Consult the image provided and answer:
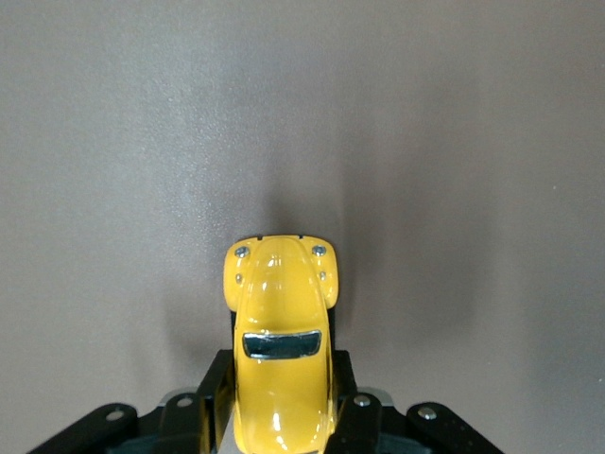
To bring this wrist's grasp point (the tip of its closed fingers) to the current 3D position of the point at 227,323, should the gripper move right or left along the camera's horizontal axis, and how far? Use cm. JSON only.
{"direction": "left", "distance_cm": 2.6}

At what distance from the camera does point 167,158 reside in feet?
0.513

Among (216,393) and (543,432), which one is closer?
(216,393)

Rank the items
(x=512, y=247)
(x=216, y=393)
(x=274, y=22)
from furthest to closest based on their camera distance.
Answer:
(x=512, y=247) → (x=274, y=22) → (x=216, y=393)

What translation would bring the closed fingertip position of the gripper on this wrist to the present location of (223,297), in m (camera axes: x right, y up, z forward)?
(-0.027, 0.032, 0.002)

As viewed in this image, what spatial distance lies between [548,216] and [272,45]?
0.148 m

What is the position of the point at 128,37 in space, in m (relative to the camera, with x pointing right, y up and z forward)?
(-0.073, 0.079, 0.149)

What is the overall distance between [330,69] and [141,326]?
0.141 meters

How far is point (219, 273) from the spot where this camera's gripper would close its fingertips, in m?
0.051

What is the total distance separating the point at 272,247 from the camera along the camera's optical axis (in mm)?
142

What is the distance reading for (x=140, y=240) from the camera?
0.526 feet

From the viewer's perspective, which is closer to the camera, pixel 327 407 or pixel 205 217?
pixel 327 407

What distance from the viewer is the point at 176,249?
6.37 inches

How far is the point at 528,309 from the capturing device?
177 millimetres

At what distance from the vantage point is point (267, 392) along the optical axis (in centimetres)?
13.4

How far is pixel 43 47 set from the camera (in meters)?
0.147

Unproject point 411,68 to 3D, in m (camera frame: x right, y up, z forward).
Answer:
(0.046, 0.070, 0.158)

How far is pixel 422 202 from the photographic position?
0.166m

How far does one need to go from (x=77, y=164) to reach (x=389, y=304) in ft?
0.495

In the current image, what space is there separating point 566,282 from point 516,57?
0.108 m

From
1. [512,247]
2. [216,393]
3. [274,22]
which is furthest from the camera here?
[512,247]

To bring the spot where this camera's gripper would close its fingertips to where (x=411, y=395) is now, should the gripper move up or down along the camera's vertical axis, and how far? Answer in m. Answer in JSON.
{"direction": "down", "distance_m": 0.019}

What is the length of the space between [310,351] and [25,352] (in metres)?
0.132

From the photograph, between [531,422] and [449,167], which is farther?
[531,422]

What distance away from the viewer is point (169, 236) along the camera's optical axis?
0.528 ft

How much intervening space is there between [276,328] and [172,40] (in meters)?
0.124

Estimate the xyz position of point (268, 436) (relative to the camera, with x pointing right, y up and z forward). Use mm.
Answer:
(-13, -75, 132)
